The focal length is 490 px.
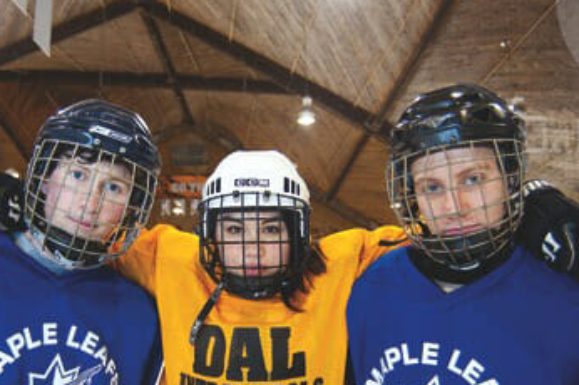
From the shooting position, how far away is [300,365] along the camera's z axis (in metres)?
1.33

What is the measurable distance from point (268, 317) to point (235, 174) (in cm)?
46

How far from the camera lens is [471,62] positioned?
8415mm

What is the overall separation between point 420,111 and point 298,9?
823 cm

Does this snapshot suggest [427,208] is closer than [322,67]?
Yes

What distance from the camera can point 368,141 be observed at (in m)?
12.6

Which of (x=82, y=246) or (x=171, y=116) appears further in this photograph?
(x=171, y=116)

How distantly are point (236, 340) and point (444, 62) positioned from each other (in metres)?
8.16

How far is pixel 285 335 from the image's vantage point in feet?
4.51

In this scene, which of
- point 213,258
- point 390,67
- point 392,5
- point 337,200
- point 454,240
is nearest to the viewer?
point 454,240

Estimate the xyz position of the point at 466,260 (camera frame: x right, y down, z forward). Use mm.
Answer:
(440, 176, 1253)

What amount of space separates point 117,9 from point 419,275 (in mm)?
12418

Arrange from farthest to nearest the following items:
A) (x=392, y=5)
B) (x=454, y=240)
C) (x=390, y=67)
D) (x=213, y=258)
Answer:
(x=390, y=67) → (x=392, y=5) → (x=213, y=258) → (x=454, y=240)

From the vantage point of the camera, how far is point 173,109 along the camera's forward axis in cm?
1813

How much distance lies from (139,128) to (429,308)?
953 millimetres

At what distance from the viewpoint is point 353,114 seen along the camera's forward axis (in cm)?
1114

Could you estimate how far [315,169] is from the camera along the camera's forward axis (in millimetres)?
15810

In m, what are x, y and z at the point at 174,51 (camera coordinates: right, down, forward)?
(-3.21, -3.84, 13.79)

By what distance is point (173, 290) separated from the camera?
4.74 ft

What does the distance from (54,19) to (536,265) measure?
12.2m

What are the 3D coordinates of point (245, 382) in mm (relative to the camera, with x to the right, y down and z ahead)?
(-124, 523, 1291)

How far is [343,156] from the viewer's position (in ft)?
45.9

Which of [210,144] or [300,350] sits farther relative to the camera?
[210,144]
